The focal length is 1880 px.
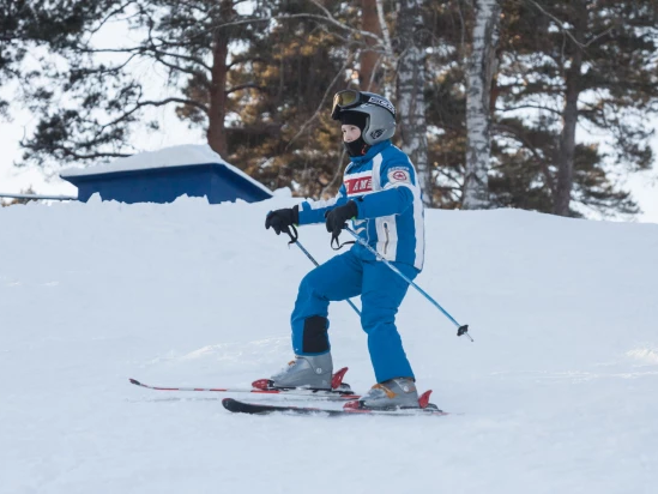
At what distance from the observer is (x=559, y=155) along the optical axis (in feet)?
161

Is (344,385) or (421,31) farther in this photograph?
(421,31)

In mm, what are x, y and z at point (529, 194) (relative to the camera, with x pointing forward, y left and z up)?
(51582, -5493, 1431)

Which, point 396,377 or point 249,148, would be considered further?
point 249,148

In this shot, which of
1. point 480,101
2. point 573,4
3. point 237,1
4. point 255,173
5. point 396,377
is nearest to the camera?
point 396,377

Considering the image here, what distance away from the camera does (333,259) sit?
10000mm

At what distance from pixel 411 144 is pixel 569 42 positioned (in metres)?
16.5

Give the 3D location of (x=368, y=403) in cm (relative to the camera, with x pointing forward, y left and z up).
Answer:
(916, -19, -76)

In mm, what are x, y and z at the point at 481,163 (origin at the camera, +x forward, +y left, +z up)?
(28698, -2324, 1272)

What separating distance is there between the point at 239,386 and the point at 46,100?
104 feet

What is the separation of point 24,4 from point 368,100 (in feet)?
102

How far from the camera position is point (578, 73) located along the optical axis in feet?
148

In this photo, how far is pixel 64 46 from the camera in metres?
40.0

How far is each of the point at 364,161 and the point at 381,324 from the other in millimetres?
947

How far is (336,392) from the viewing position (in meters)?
9.96

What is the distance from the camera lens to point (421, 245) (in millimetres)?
9851

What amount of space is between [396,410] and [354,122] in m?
1.67

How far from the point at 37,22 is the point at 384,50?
482 inches

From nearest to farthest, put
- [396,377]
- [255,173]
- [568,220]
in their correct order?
[396,377] → [568,220] → [255,173]

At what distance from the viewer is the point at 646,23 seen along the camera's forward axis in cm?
4258

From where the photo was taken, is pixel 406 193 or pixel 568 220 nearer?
pixel 406 193

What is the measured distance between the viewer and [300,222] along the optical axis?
9.92 meters

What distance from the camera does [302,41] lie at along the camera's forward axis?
38470mm
